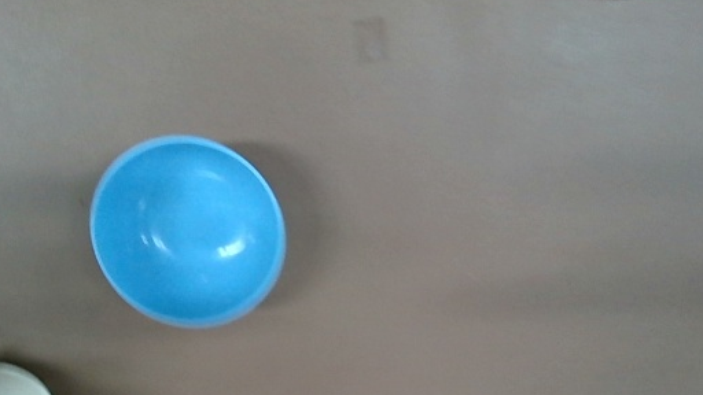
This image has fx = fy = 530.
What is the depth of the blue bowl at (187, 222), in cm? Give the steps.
Actual size ≈ 13.5 cm
Opposite edges: (91, 231), (284, 231)
Apparent size = 284 - 91 = 193 px
Depth = focal length × actual size / apparent size = 530 × 13.5 / 193 = 37.1 cm
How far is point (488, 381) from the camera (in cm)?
46.8
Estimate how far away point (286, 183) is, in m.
0.42
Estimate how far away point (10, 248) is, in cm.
42.8
